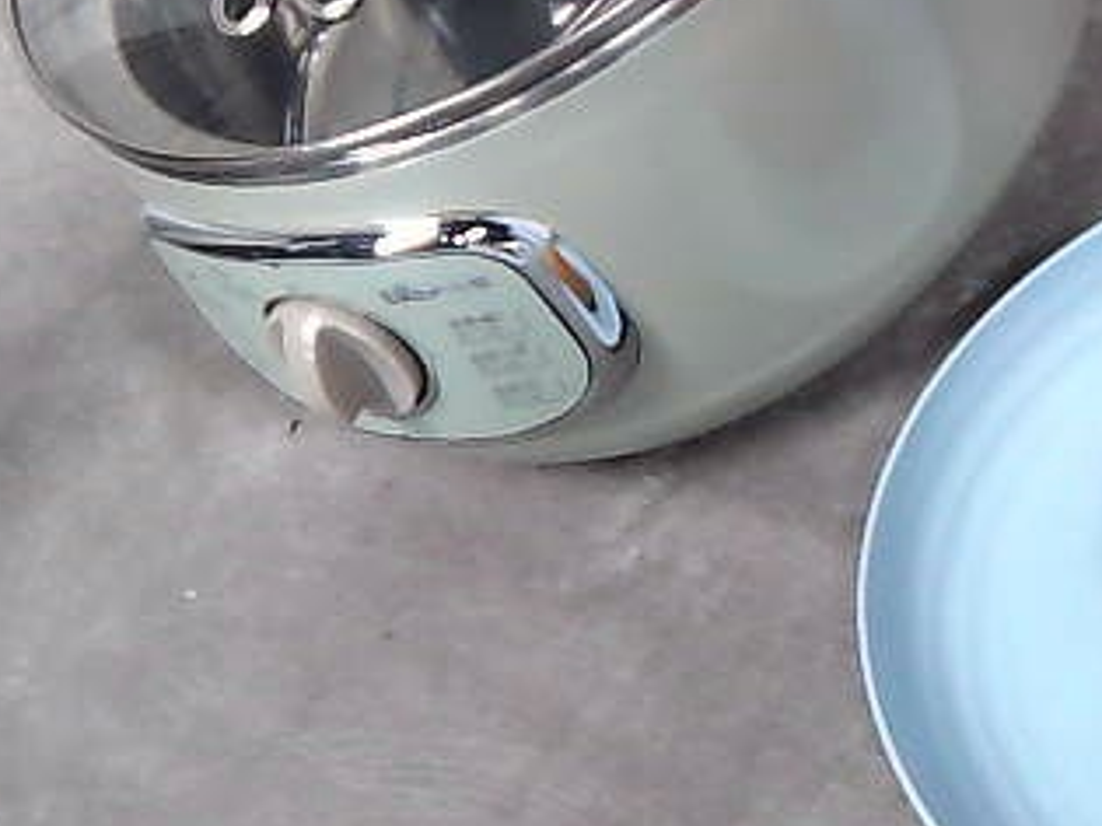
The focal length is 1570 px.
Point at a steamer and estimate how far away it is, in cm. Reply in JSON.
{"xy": [788, 162], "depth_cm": 32.5}
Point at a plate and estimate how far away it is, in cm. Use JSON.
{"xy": [1030, 649], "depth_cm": 34.3}
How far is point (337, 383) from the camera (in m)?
0.360
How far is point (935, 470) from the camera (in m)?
0.358
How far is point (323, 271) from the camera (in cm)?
33.7
